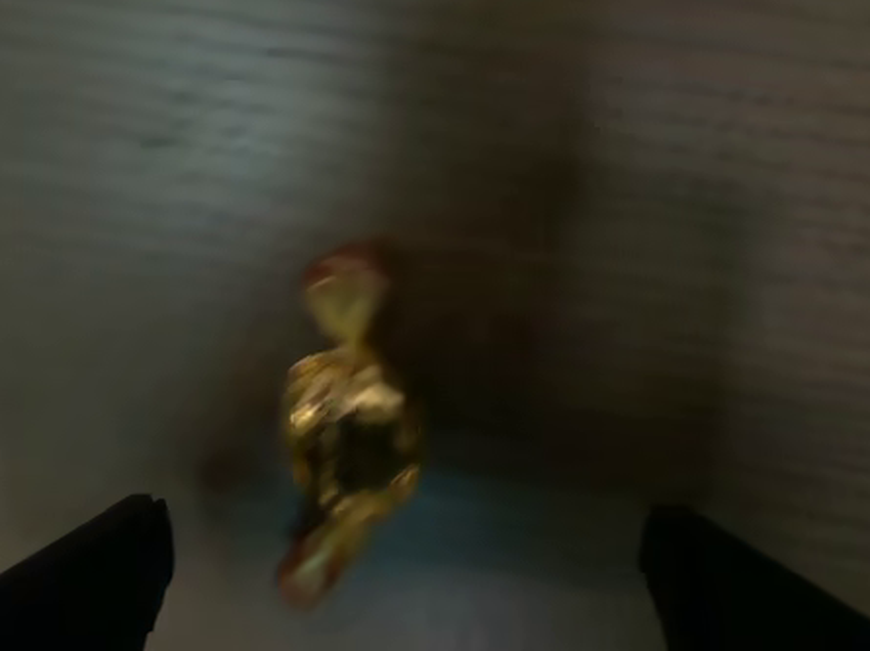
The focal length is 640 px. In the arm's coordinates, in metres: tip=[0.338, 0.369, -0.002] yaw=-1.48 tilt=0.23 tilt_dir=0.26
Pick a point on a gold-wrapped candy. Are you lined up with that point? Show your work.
Gold-wrapped candy: pixel (345, 438)
Spot straight below the gripper: (419, 477)
Offset right in the picture ~ -0.010 m
Offset up in the picture ~ 0.013 m
Picture right, in the arm's axes = (cos(yaw), sin(yaw)) = (cos(-1.48), sin(-1.48)) = (0.091, -0.996)
Picture up, in the arm's axes = (-sin(yaw), cos(yaw)) = (0.996, 0.091)
Move = offset right * picture right + offset up * picture up = -0.010 * (0.091, -0.996) + 0.013 * (0.996, 0.091) = (0.012, 0.011) m
Target = tip + move = (0.338, 0.369) + (0.012, 0.011) = (0.350, 0.380) m
Distance to move = sqrt(0.012**2 + 0.011**2) = 0.016 m
Lined up (within 0.02 m)? 0.016 < 0.02, so yes
